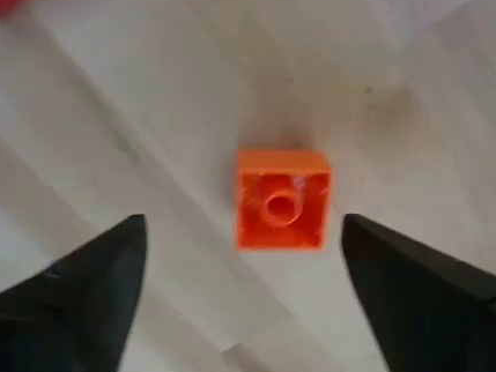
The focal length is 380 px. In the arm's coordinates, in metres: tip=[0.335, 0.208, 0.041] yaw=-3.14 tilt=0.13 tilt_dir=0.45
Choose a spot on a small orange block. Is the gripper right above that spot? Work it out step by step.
Small orange block: at (281, 199)
Going straight down, the gripper lands at: (257, 192)
Offset right in the picture ≈ 0.009 m
Offset up in the picture ≈ -0.004 m
Picture right, in the arm's axes = (cos(yaw), sin(yaw)) = (cos(-3.14), sin(-3.14)) = (-1.000, -0.002)
Picture up, in the arm's axes = (-sin(yaw), cos(yaw)) = (0.002, -1.000)
Move = offset right × picture right + offset up × picture up = 0.009 × (-1.000, -0.002) + (-0.004) × (0.002, -1.000) = (-0.009, 0.004) m
Target = tip + move = (0.335, 0.208) + (-0.009, 0.004) = (0.326, 0.212) m
Distance to move = √((-0.009)² + 0.004²) = 0.010 m
Lined up (within 0.02 m)? 0.010 < 0.02, so yes
